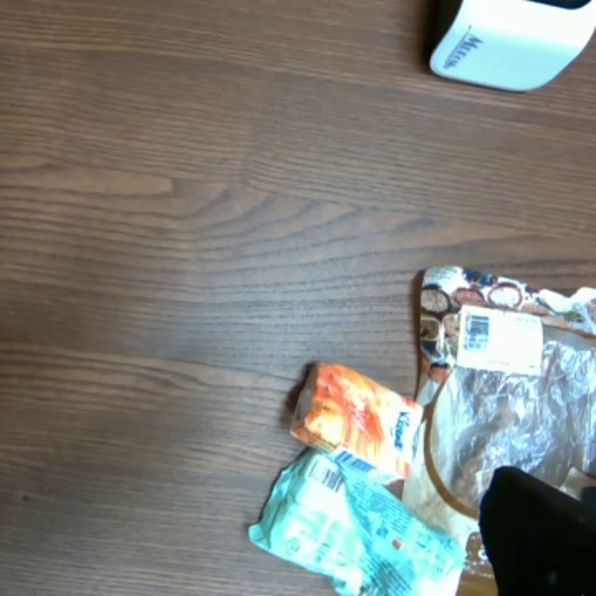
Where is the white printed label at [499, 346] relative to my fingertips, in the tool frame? 17.5 cm right, 10.6 cm down, 22.3 cm forward.
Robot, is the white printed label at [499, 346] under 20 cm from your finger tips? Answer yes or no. No.
